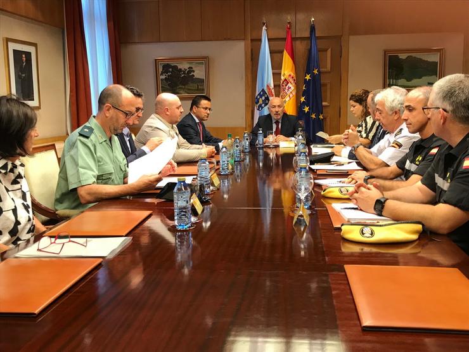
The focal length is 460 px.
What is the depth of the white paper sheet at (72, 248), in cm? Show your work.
Endpoints: (14, 256), (131, 237)
Real size ≈ 38.3 cm
Size in the image = √((131 - 14)² + (256 - 237)²) = 119 px
Distance from the camera = focal length × real size / size in the image = 460 × 38.3 / 119 = 148.1 cm
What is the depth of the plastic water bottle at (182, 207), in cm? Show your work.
Endpoints: (181, 177), (183, 230)
Real size ≈ 20.7 cm
Size in the image = √((183 - 181)² + (230 - 177)²) = 53 px
Distance from the camera = focal length × real size / size in the image = 460 × 20.7 / 53 = 179.7 cm
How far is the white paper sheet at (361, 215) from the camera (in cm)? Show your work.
Endpoints: (332, 204), (392, 220)
Real size ≈ 24.9 cm
Size in the image = √((392 - 332)² + (220 - 204)²) = 62 px
Distance from the camera = focal length × real size / size in the image = 460 × 24.9 / 62 = 184.7 cm
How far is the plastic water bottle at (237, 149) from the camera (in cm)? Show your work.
Endpoints: (236, 137), (238, 161)
Real size ≈ 21.3 cm
Size in the image = √((238 - 236)² + (161 - 137)²) = 24 px
Distance from the camera = focal length × real size / size in the image = 460 × 21.3 / 24 = 408.2 cm
